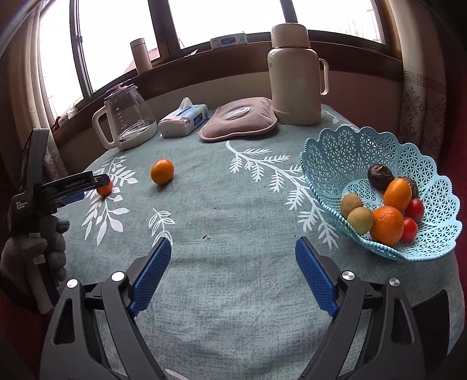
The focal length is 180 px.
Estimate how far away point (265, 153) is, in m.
0.292
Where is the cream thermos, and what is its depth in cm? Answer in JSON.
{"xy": [295, 73], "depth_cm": 30.1}
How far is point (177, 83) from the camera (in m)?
0.556
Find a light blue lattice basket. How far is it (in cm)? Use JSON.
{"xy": [329, 152], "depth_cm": 21.0}
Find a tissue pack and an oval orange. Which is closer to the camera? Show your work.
Tissue pack: at (183, 118), depth ≈ 41.8 cm
Oval orange: at (162, 171), depth ≈ 27.2 cm
Compare the depths: 27.2 < 41.8
Answer: oval orange
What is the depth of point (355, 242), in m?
0.142
